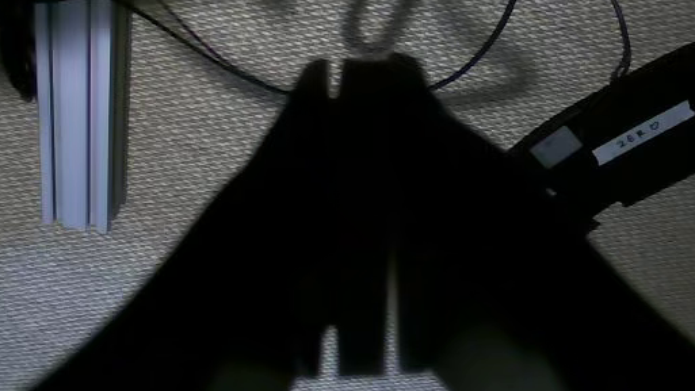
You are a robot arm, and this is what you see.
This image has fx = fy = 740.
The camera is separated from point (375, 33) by 623 millimeters.
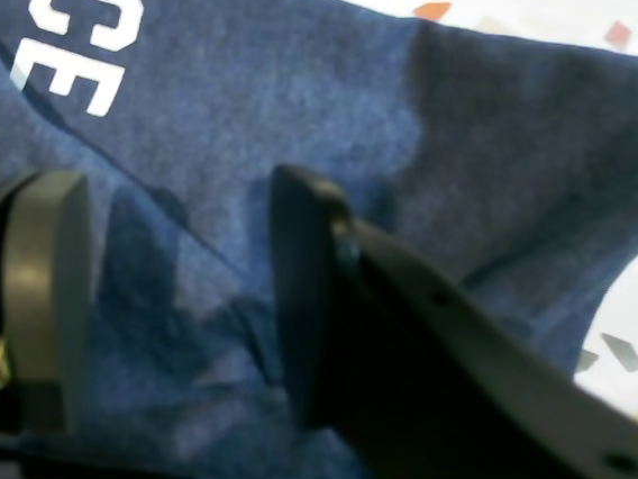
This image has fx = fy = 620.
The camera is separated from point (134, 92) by 184 millimeters.
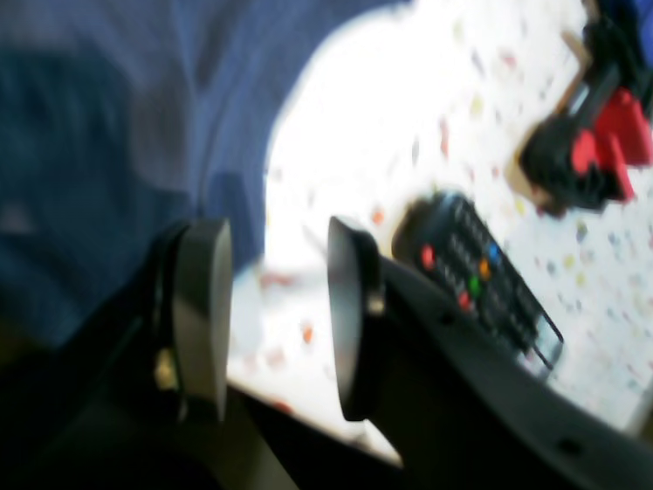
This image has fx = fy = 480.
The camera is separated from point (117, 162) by 151 millimeters.
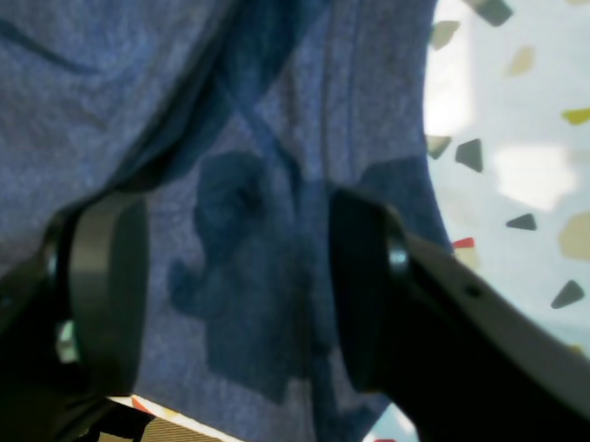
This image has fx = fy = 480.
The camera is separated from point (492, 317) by 74 millimeters.
